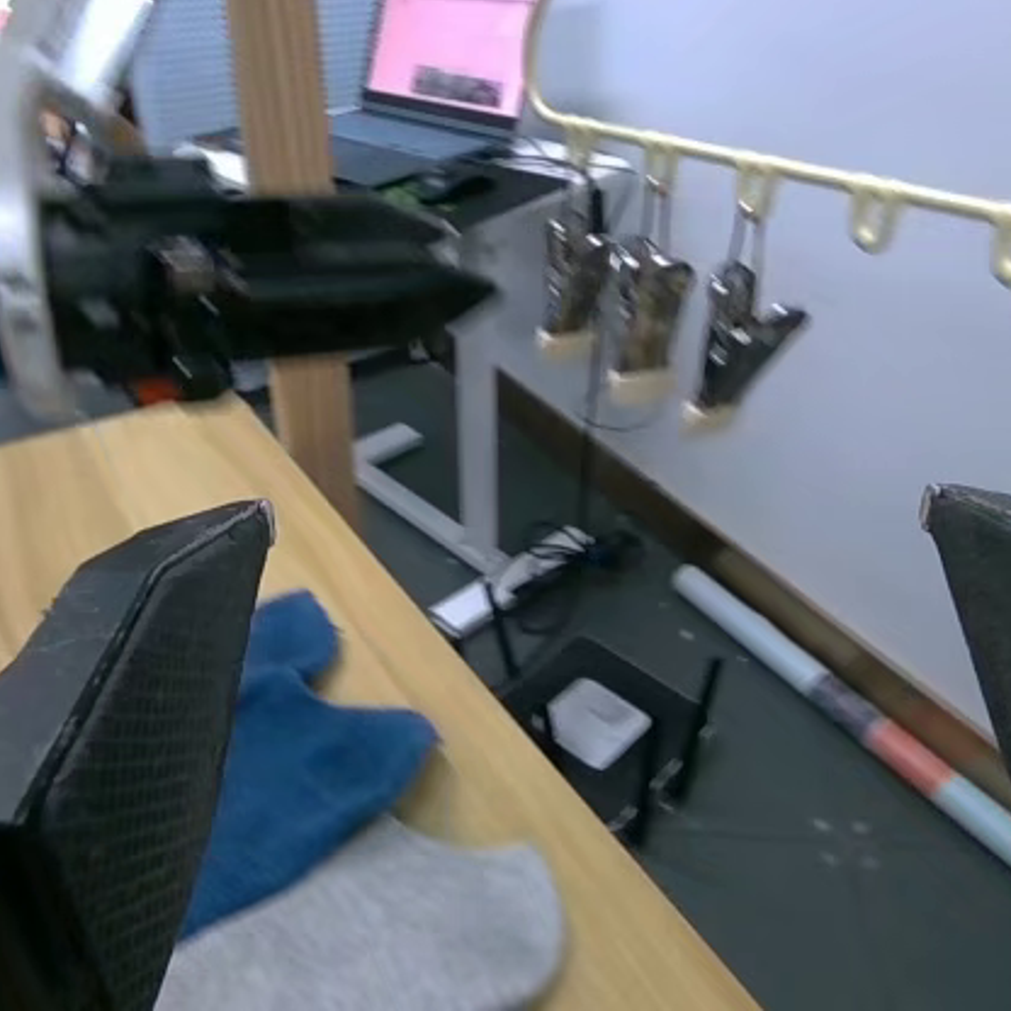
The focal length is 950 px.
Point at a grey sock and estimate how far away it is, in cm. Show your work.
Pixel: (407, 924)
Opposite edges: (239, 913), (562, 913)
Apparent size = 562 - 239 = 323 px
Physical size: about 11.3 cm
Distance = focal length * physical size / apparent size = 950 * 11.3 / 323 = 33.2 cm
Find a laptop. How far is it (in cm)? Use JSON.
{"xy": [465, 93], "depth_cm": 138.2}
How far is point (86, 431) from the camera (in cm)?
60.8
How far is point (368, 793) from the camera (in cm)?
35.4
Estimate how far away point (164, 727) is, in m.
0.075
